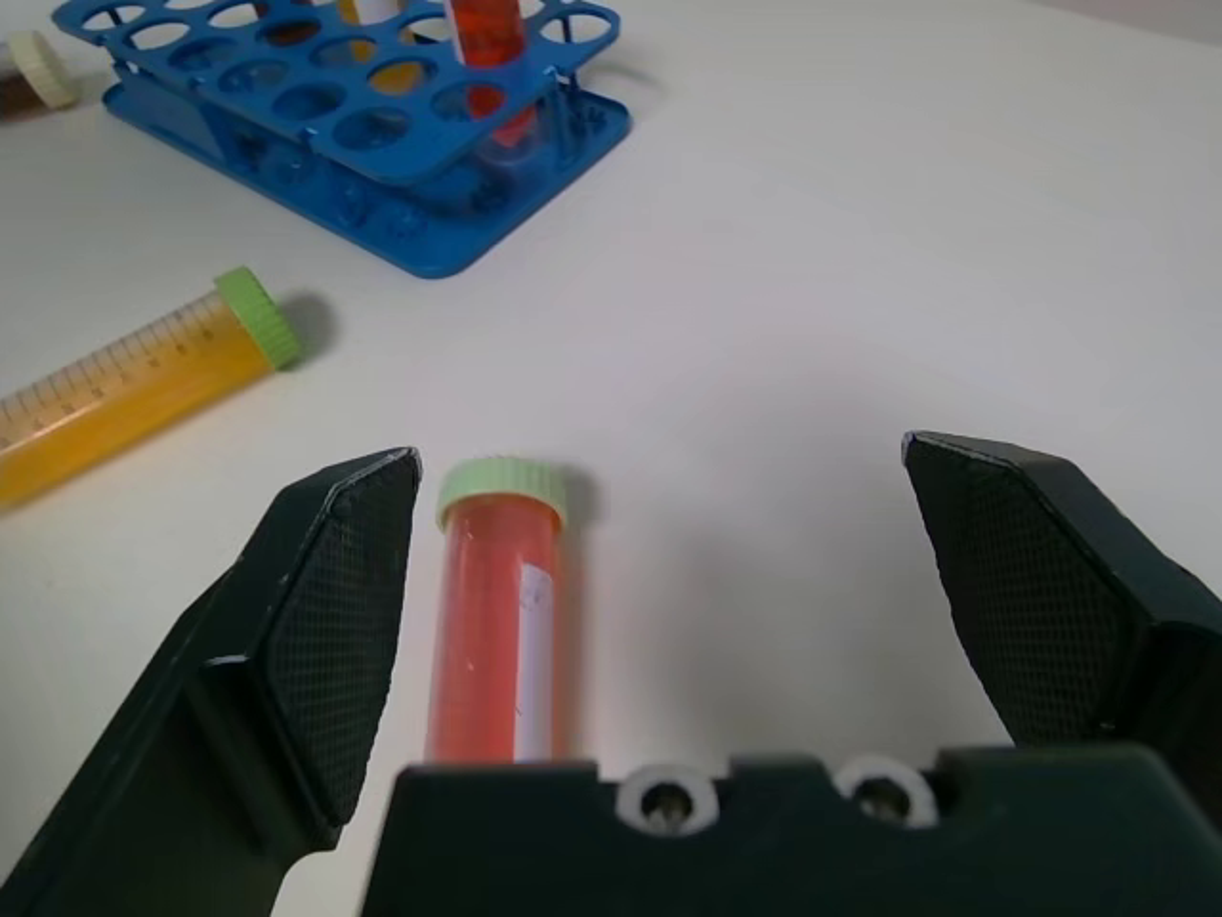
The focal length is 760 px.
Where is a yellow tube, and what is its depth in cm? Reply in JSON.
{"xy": [226, 339], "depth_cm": 24.3}
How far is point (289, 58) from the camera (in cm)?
30.2
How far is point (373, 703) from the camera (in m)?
0.082
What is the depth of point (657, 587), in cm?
20.5
